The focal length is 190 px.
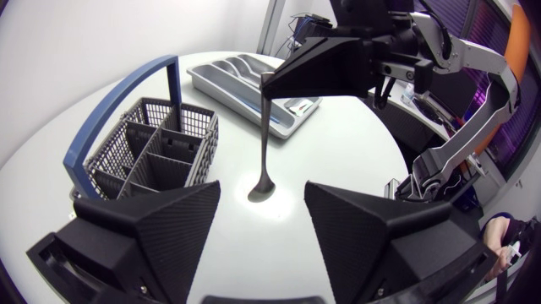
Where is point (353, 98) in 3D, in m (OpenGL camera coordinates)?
(0.409, 0.177, -0.779)

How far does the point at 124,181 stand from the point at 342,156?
477 mm

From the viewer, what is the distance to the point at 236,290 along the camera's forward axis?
0.692 feet

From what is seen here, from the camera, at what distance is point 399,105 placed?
960mm

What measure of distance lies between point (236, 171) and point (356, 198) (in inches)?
12.73

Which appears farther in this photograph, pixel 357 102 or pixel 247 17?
pixel 247 17

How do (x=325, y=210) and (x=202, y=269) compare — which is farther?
(x=202, y=269)

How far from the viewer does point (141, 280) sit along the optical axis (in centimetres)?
3.2

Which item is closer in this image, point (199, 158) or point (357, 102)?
point (199, 158)

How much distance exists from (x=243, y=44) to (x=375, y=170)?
1.042 meters

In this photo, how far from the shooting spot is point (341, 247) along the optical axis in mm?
60

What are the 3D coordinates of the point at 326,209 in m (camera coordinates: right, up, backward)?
(0.027, -0.031, -0.075)

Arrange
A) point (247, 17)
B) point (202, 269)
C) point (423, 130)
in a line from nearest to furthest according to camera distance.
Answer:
point (202, 269) → point (247, 17) → point (423, 130)

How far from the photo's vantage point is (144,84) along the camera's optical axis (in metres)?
0.517

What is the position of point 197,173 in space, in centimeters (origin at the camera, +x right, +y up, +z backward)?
(-8.5, -4.6, -23.6)

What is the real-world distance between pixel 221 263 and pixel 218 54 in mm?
806

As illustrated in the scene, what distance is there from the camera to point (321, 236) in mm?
78

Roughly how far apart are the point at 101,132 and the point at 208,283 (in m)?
0.409

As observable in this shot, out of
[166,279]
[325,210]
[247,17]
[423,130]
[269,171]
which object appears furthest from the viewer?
[423,130]

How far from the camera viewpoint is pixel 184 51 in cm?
75.9

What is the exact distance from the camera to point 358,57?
120mm

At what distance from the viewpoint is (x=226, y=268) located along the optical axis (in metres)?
0.233

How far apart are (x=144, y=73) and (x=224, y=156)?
25.5 cm
